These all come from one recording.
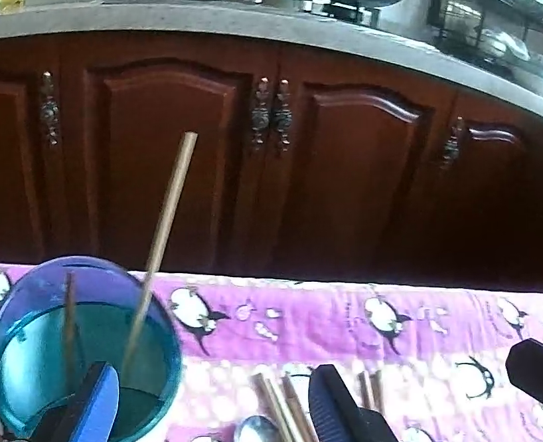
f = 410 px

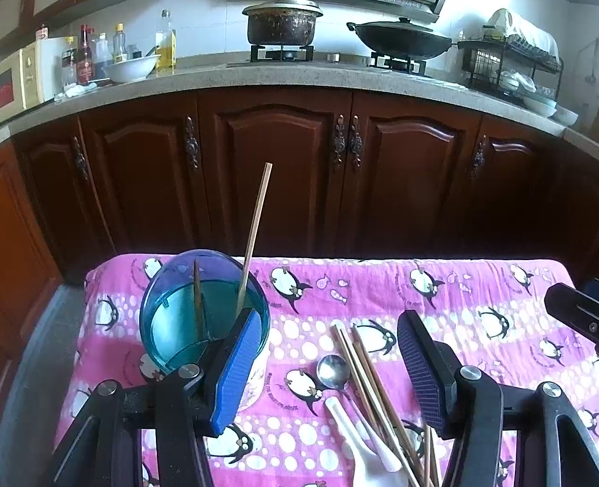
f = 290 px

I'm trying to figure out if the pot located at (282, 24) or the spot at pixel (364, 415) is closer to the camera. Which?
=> The spot at pixel (364, 415)
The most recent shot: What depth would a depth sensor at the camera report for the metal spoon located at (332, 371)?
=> Around 32.0 cm
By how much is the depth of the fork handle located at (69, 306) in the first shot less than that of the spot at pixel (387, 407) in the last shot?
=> 4.1 cm
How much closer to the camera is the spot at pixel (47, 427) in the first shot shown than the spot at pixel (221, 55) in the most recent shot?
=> 93.0 cm
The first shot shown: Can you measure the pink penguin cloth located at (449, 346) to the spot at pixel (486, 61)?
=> Around 107.5 cm
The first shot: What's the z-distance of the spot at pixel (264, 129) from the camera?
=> Around 77.9 cm
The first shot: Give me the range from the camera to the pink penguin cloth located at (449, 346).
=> Around 40.5 cm
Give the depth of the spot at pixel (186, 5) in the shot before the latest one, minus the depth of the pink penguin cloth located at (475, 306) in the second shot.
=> 24.2 cm
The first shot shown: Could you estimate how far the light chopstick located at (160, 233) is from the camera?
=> Around 23.7 cm
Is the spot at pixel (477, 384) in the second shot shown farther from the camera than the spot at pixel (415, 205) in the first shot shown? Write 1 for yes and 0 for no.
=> 0
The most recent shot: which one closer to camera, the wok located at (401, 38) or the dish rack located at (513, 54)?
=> The wok
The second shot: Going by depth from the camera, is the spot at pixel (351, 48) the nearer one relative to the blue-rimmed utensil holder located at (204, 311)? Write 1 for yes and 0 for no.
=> 0
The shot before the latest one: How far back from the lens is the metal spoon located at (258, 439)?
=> Around 29.9 cm
